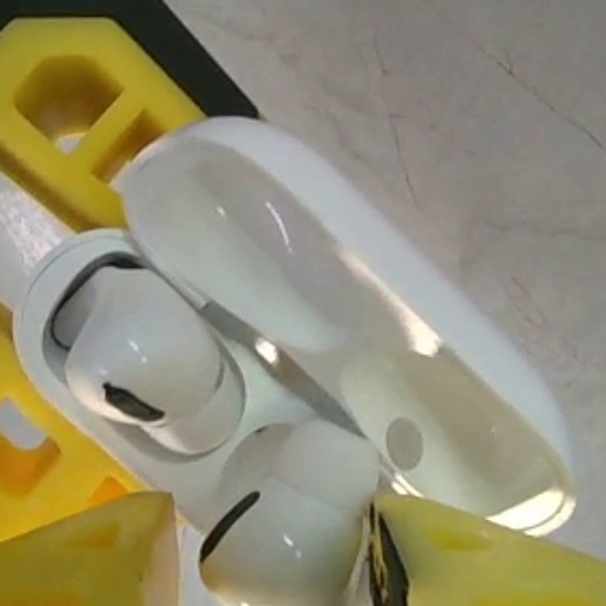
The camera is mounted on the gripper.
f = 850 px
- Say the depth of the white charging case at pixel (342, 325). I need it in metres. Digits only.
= 0.090
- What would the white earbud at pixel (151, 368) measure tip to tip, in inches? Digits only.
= 0.9
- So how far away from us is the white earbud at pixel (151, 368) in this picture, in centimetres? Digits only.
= 8.6
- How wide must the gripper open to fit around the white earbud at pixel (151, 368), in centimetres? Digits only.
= 1.4
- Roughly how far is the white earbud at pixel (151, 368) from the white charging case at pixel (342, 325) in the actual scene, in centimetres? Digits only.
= 2.1
